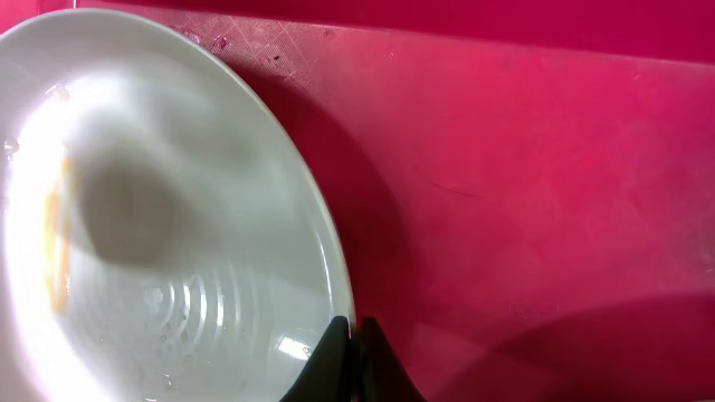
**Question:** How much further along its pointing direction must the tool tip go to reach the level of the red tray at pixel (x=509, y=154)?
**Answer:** Roughly 2.1 centimeters

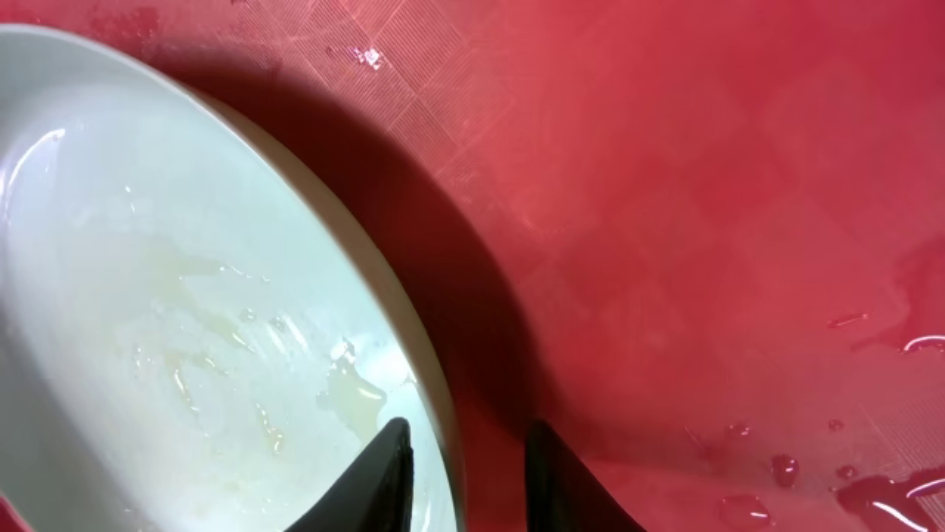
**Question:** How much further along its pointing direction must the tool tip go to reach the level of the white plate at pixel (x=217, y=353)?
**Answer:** Roughly 2.7 centimeters

